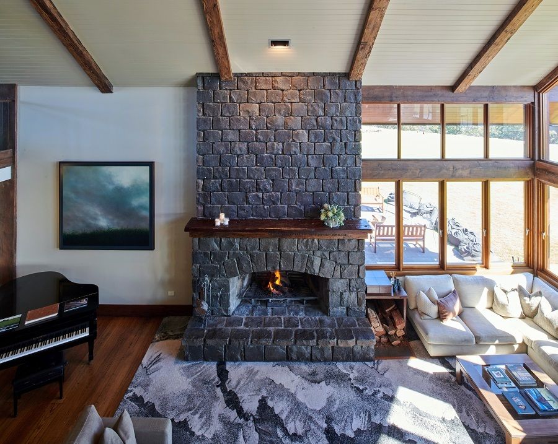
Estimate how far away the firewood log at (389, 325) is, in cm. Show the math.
Opposite edges: (386, 317), (391, 334)
True size ≈ 28.2 cm
Apparent size = √((391 - 386)² + (334 - 317)²) = 18 px
Focal length ≈ 410 px
Distance = focal length · true size / apparent size = 410 · 28.2 / 18 = 642.3 cm
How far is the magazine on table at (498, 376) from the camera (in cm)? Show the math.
Opposite edges: (485, 366), (516, 387)
True size ≈ 41.9 cm
Apparent size = √((516 - 485)² + (387 - 366)²) = 37 px
Distance = focal length · true size / apparent size = 410 · 41.9 / 37 = 464.3 cm
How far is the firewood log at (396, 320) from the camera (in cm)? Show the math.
Opposite edges: (394, 308), (402, 330)
True size ≈ 34.6 cm
Apparent size = √((402 - 394)² + (330 - 308)²) = 23 px
Distance = focal length · true size / apparent size = 410 · 34.6 / 23 = 616.8 cm
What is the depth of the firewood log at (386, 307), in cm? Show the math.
Opposite edges: (378, 306), (395, 306)
True size ≈ 28.2 cm
Apparent size = 395 - 378 = 17 px
Distance = focal length · true size / apparent size = 410 · 28.2 / 17 = 680.1 cm
